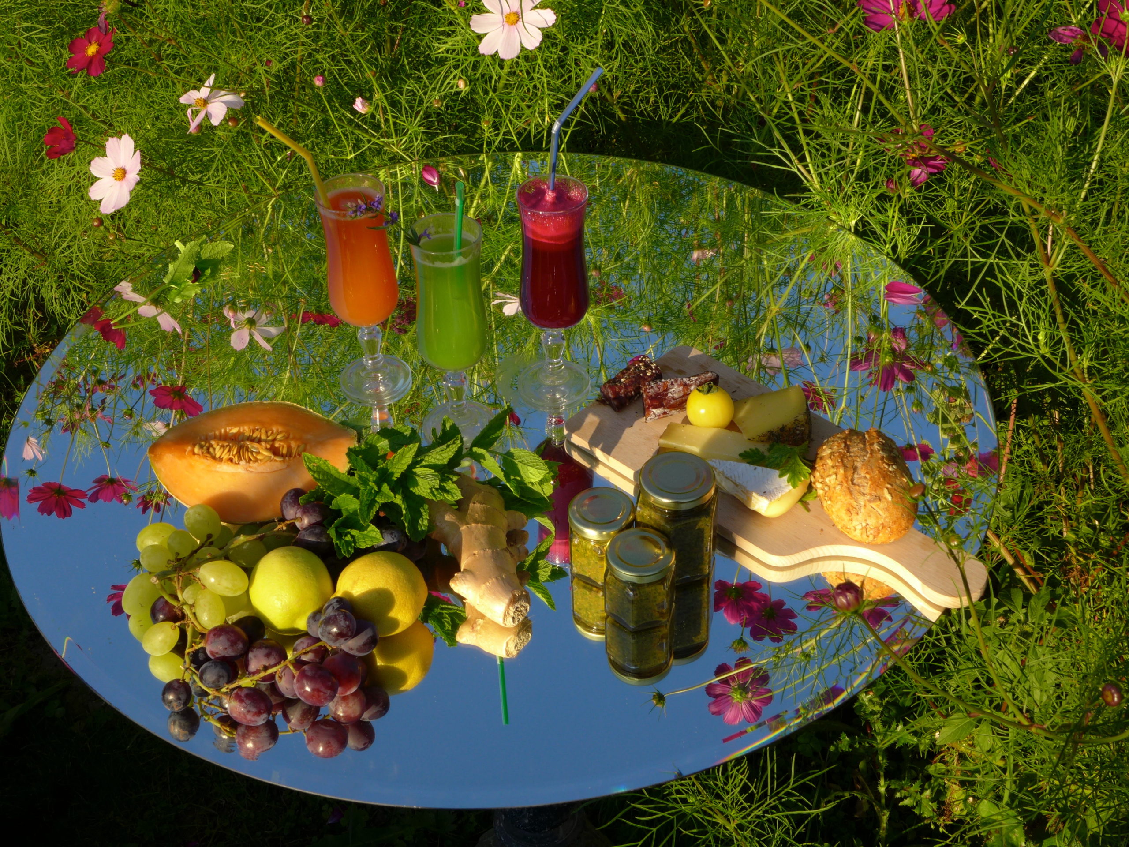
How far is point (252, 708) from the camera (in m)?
0.965
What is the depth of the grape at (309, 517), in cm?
108.8
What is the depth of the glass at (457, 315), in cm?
119.1
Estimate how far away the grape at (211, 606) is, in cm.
101.6
